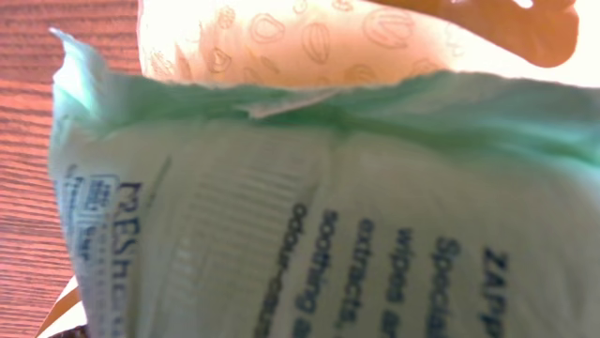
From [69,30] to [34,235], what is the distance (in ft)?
0.36

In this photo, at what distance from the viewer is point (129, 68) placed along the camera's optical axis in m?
0.15

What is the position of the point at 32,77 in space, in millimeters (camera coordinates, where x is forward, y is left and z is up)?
(154, 137, 47)

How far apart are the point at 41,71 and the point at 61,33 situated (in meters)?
0.02

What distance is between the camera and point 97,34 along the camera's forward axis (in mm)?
152

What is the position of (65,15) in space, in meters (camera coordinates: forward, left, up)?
(0.151, 0.118, 0.077)

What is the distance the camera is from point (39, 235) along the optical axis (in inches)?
6.44

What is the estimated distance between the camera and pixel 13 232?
0.16 meters

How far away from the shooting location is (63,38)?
143 millimetres

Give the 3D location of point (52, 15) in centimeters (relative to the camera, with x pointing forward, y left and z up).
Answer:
(15.1, 12.4, 7.7)

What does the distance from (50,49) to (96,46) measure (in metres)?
0.02

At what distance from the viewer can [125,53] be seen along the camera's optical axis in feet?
0.50

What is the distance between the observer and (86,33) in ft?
0.50

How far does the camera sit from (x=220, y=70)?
3.73 inches

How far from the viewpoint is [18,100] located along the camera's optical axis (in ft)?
0.51
